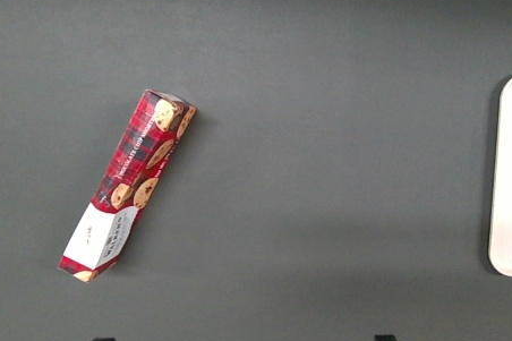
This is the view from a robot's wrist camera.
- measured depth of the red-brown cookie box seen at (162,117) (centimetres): 44.9
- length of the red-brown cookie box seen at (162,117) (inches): 8.9
